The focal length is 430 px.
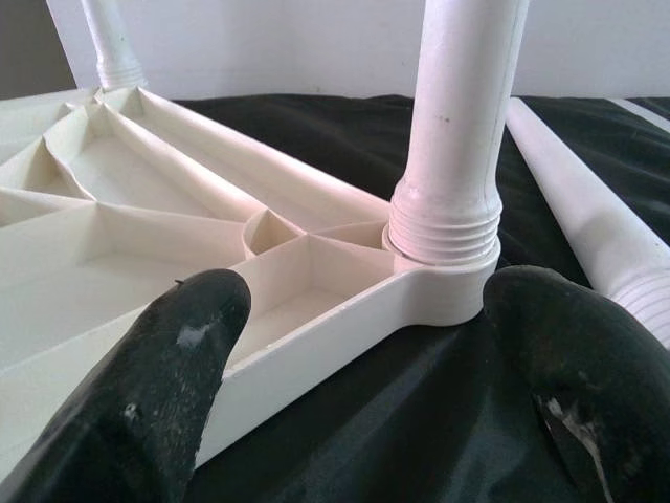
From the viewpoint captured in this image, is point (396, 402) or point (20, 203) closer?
point (396, 402)

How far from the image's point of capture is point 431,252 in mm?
175

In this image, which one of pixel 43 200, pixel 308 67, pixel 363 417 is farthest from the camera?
pixel 308 67

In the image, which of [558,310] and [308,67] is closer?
[558,310]

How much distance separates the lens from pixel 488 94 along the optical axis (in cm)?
14.9

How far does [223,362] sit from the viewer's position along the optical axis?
0.266 feet

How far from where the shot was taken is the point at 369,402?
0.16 metres

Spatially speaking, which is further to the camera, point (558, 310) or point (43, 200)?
point (43, 200)

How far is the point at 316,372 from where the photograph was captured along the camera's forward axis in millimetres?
157

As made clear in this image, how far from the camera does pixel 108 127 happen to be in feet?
1.26

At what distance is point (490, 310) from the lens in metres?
0.09

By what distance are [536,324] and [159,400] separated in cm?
6.6

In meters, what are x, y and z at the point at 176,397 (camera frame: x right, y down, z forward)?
(-0.023, 0.022, 0.063)

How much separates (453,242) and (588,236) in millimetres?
97

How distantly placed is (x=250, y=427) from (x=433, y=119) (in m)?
0.12

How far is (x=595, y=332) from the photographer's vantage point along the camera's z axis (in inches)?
2.68

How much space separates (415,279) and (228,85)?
0.50 m

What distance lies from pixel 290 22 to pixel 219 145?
30.2cm

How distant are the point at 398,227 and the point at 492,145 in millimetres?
50

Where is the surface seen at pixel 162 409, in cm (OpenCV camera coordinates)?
(-2.4, 2.3, 6.0)

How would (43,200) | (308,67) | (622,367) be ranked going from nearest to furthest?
(622,367) < (43,200) < (308,67)

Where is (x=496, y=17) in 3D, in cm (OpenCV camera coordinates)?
(5.2, -7.3, 13.6)

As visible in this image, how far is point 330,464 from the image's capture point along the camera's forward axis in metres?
0.14
